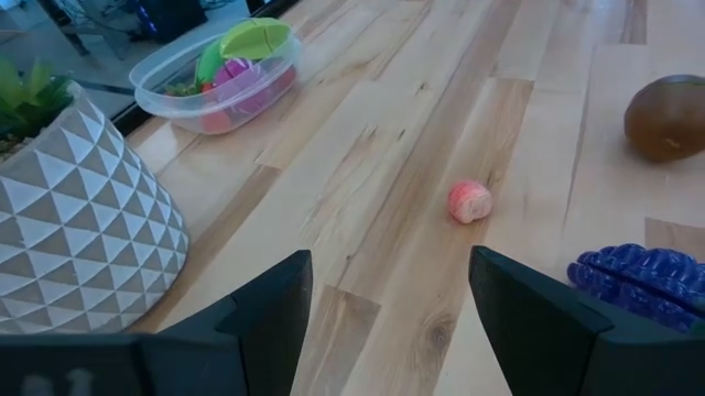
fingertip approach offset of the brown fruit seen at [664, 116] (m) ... 0.132
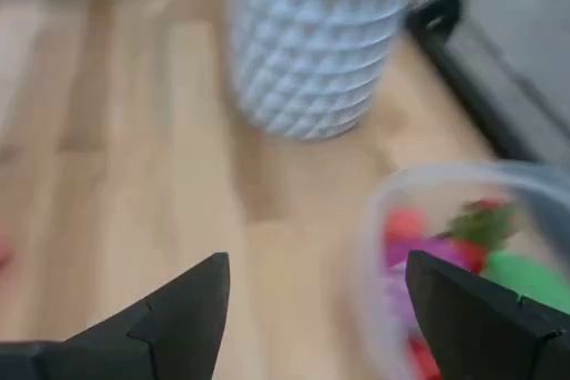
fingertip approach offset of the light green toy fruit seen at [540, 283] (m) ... 0.073
